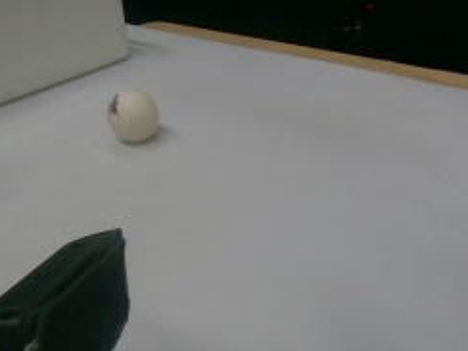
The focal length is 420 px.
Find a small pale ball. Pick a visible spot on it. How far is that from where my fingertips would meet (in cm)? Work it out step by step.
Where the fingertips would meet: pixel (293, 254), depth ≈ 11.2 cm
Small pale ball: pixel (133, 108), depth ≈ 31.5 cm
Forward = object depth − fingertip depth = 31.5 − 11.2 = 20.3 cm
Right of the fingertips ≈ -10.5 cm
Down from the fingertips ≈ -9.8 cm
Straight-line distance = √(forward² + right² + down²) = √(20.3² + (-10.5)² + (-9.8)²) = 24.9 cm
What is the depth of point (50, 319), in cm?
6.2
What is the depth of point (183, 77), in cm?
45.0
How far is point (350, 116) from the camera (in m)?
0.363
